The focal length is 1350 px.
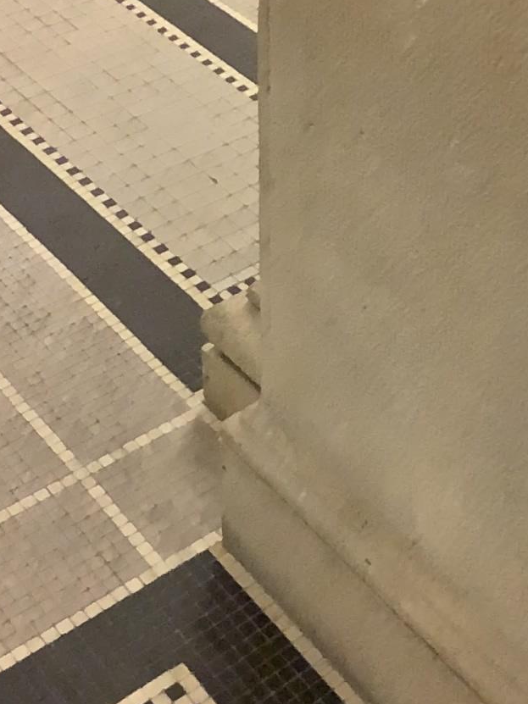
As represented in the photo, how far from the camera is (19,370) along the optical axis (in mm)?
2036

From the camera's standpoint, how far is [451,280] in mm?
1184

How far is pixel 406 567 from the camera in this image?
1448 mm

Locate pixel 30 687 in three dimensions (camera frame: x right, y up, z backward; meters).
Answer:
(-0.27, -0.40, -1.64)

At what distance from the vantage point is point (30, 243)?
225cm

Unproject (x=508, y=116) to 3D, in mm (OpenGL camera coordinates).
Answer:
(189, 182, -1026)

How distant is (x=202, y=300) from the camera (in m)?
2.07

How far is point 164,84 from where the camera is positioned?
2621 millimetres

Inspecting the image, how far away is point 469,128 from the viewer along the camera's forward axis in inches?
42.2

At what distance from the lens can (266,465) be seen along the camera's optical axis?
5.31 ft

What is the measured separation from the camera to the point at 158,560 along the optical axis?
1773 mm
